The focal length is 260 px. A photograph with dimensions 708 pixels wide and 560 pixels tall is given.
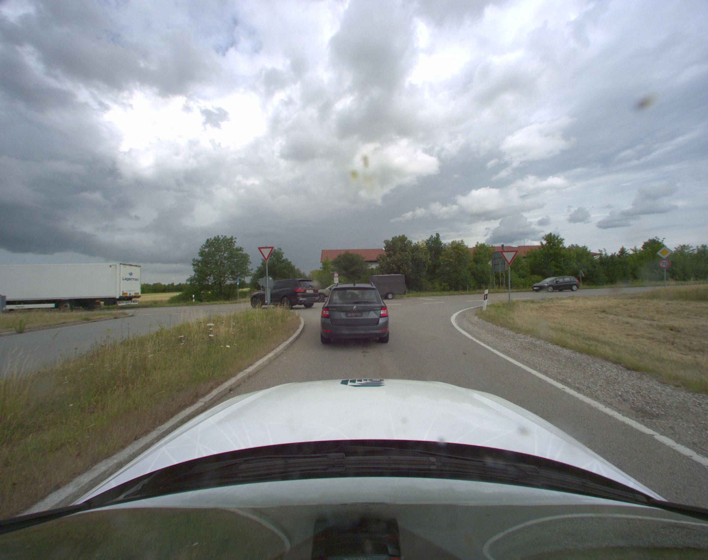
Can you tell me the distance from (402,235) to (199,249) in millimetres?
27217

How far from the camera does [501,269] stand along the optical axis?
31.0m

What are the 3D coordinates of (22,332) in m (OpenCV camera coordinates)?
(-12.18, 1.93, 9.60)

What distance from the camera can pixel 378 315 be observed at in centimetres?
586

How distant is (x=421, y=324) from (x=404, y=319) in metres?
1.26

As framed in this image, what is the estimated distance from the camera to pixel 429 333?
24.2ft

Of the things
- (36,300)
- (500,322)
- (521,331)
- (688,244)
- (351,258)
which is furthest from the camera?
(688,244)

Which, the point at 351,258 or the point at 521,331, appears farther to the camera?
the point at 351,258

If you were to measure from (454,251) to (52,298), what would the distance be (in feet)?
140

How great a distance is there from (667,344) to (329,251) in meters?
59.9

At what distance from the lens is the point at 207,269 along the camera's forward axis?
104 feet

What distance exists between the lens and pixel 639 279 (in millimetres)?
39915

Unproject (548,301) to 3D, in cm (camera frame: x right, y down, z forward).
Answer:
(1031, 123, 1443)

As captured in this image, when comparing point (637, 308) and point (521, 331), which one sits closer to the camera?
point (521, 331)

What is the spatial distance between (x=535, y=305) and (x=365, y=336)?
38.0 ft

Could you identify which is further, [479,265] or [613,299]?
[479,265]

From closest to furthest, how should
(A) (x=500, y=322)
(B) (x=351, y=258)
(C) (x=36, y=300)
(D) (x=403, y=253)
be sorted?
(A) (x=500, y=322)
(C) (x=36, y=300)
(D) (x=403, y=253)
(B) (x=351, y=258)

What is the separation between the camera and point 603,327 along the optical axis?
7748mm

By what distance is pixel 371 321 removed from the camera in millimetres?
5838

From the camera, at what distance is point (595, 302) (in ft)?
42.8

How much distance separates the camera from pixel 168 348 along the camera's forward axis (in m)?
5.69

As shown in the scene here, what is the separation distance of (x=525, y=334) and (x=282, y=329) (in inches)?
259

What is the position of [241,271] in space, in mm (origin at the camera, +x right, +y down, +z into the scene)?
(-15573, -850, 35032)
